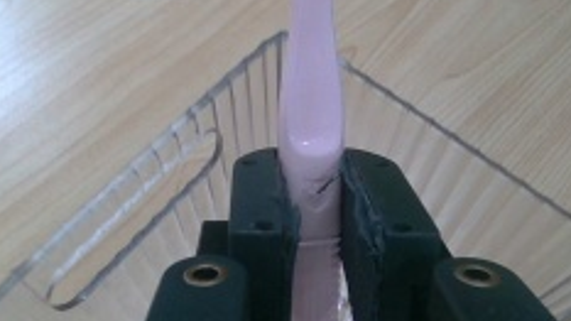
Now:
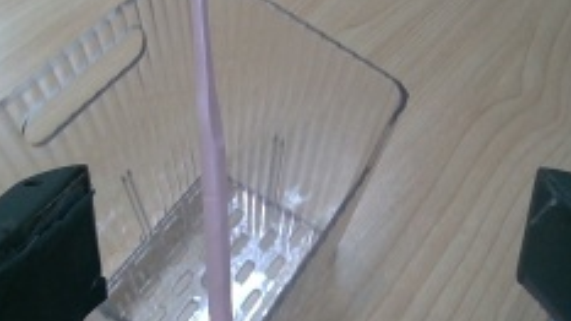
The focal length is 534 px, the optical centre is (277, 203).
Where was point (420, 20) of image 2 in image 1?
[535, 70]
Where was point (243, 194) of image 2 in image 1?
hidden
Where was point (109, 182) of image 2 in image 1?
hidden
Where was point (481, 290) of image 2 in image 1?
out of view
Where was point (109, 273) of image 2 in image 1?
out of view
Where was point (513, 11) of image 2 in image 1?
out of view
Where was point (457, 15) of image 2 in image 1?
out of view
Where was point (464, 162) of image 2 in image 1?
out of view
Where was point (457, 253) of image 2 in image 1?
out of view
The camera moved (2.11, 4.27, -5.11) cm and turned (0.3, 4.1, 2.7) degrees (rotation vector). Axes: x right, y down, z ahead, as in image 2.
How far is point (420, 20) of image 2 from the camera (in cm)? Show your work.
Same point in image 1: (535, 70)
Lens distortion: small
Without the rotation = (535, 70) rotated by (-0.3, -4.1, -2.7) degrees = (483, 66)
Shift in x = 483 - 420 = 63 px
Pixels from centre = 483 - 277 = 206 px
Depth = (focal length * move right - pixels from centre * move ahead) / shift = (534 * 2.11 - 206 * (-5.11)) / 63 = (1126.74 - (-1052.66)) / 63 = 2179.4 / 63 = 34.6 cm
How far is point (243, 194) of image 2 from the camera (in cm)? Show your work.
Same point in image 1: hidden, so can't triangulate
Estimated depth: about 26.8 cm
